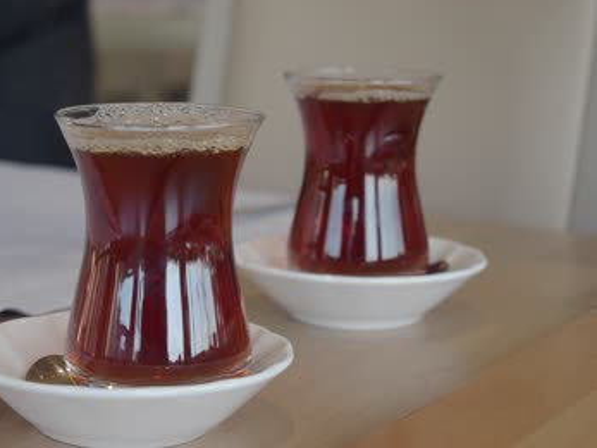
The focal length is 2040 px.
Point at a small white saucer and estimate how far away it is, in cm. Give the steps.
Pixel: (355, 290)
Opposite edges: (245, 274), (482, 269)
Size in the image = sqrt((482 - 245)^2 + (274 - 269)^2) = 237 px
Physical size: about 9.0 cm
Depth = focal length * physical size / size in the image = 2040 * 9.0 / 237 = 77.5 cm
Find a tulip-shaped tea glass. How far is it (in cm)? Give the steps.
Pixel: (157, 242)
Opposite edges: (157, 383), (160, 104)
Size in the image = sqrt((160 - 157)^2 + (383 - 104)^2) = 279 px
Physical size: about 8.8 cm
Depth = focal length * physical size / size in the image = 2040 * 8.8 / 279 = 64.3 cm
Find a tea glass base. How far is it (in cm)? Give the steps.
Pixel: (155, 376)
Opposite edges: (73, 378), (246, 373)
Size in the image = sqrt((246 - 73)^2 + (378 - 373)^2) = 173 px
Physical size: about 5.4 cm
Depth = focal length * physical size / size in the image = 2040 * 5.4 / 173 = 63.7 cm
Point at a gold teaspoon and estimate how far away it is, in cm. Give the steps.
Pixel: (50, 371)
Opposite edges: (28, 371), (80, 383)
Size in the image = sqrt((80 - 28)^2 + (383 - 371)^2) = 53 px
Physical size: about 1.7 cm
Depth = focal length * physical size / size in the image = 2040 * 1.7 / 53 = 65.4 cm
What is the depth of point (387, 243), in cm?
78.5
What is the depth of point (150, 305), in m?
0.639
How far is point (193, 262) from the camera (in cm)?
64.7
